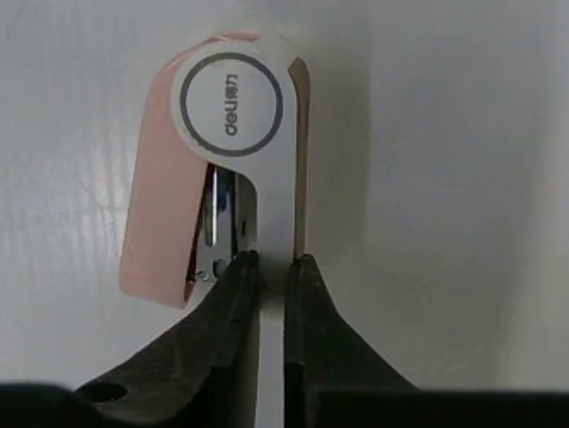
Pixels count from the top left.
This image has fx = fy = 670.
In this image, the depth of the surface at (133, 384) is roughly 8 cm.
The surface at (348, 80) and the surface at (133, 384) are 10 cm apart.
In the real scene, the surface at (549, 46) and the surface at (213, 7) are separated by 8 cm, point to point.
Relative to the camera, the surface at (452, 67) sits at a depth of 15 cm.
